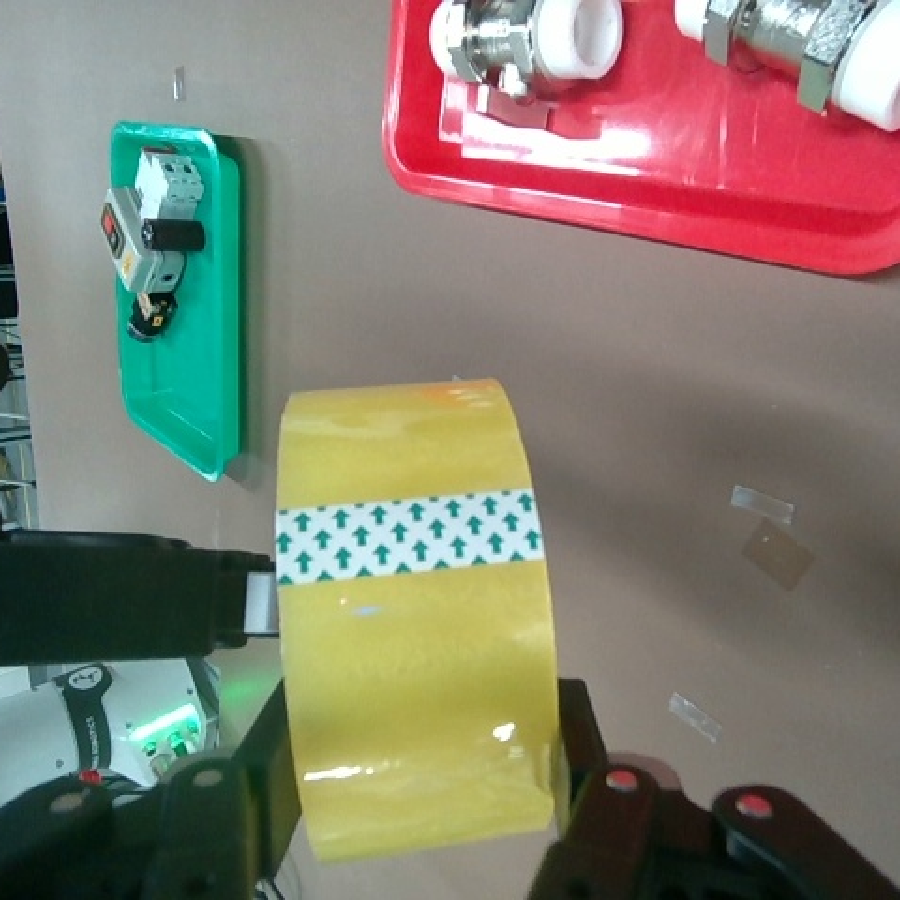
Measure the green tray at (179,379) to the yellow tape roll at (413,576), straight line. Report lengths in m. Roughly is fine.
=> About 0.77 metres.
